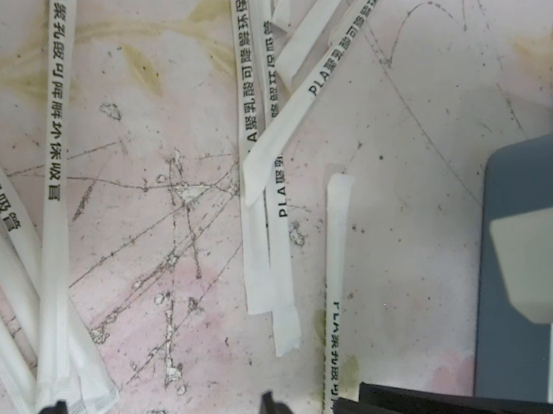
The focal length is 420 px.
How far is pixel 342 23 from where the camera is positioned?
0.25 m

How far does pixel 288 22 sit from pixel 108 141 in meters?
0.11

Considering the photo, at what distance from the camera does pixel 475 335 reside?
1.011ft

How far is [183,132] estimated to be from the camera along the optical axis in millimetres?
193

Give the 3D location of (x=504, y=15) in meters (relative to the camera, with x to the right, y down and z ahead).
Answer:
(0.146, -0.122, 0.332)

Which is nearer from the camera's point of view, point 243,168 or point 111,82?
point 111,82

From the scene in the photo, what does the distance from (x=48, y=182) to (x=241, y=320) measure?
0.11 m

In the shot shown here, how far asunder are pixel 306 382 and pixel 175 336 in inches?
3.08

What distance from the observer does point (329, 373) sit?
0.24 m

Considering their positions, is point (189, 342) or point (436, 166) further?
point (436, 166)

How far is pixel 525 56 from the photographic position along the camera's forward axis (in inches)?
13.55

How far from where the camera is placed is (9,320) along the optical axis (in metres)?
0.15

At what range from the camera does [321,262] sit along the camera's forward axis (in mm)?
239

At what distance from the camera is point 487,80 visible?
32.0 cm

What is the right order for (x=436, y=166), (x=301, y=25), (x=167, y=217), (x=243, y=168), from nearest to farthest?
(x=167, y=217)
(x=243, y=168)
(x=301, y=25)
(x=436, y=166)

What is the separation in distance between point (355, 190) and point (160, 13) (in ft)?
0.45

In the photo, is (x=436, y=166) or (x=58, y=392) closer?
(x=58, y=392)

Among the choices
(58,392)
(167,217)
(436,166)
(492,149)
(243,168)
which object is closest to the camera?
(58,392)

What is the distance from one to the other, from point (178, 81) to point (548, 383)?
9.79 inches

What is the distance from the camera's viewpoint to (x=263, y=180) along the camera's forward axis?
216 millimetres

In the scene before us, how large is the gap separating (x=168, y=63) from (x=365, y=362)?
183mm

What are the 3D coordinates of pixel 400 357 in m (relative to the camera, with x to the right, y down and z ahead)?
(0.065, 0.080, 0.271)

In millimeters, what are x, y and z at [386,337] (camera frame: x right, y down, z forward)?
(57, 68, 265)
